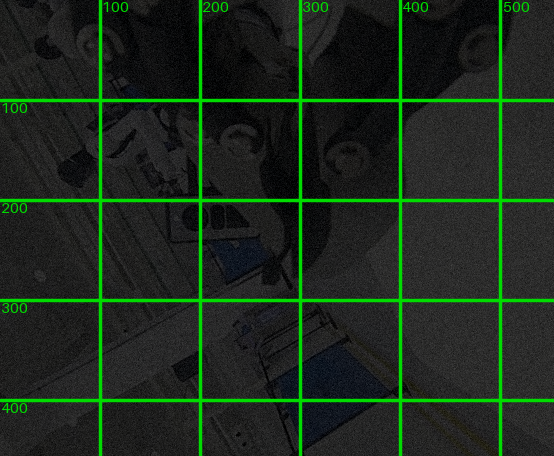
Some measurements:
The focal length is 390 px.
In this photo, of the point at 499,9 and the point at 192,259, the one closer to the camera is the point at 499,9.
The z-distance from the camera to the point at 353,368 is 4.18m.
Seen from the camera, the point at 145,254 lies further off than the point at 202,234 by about 5.76m.
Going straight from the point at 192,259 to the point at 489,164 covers 6.13m.
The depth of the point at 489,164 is 0.29m.
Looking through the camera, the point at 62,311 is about 5.35m away.
